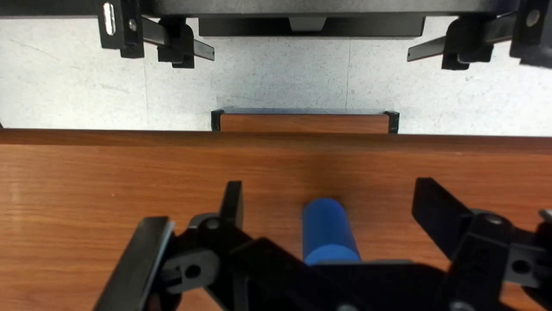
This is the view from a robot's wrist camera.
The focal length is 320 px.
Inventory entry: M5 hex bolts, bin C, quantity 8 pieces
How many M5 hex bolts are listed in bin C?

8 pieces

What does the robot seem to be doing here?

Reaching for a blue cylinder

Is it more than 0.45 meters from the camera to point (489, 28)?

No.

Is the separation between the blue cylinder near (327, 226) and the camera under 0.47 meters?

Yes.

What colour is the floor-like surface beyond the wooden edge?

It is white or very pale grey.

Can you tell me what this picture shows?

Black gripper fingers are positioned around a blue cylinder on a brown wood-grain surface, with a pale surface and black brackets beyond it.

